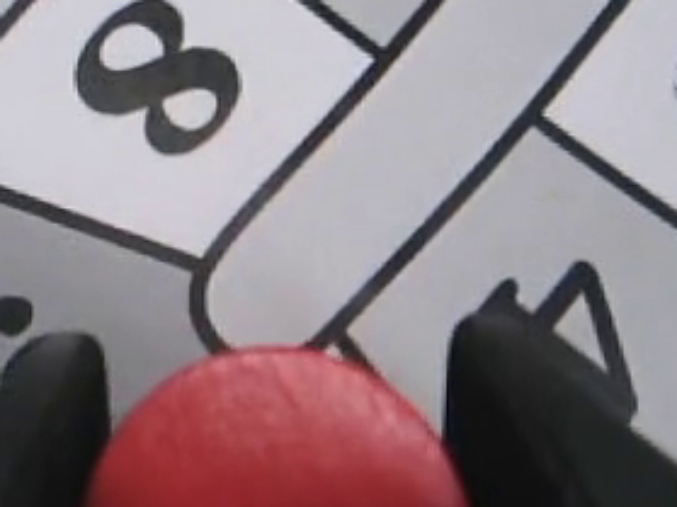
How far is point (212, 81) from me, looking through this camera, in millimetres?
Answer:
I'd say 164 mm.
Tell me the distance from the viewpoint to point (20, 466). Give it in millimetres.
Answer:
That's 88 mm.
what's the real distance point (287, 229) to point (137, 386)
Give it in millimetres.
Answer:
29 mm
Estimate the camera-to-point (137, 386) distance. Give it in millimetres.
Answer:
Estimated at 156 mm.
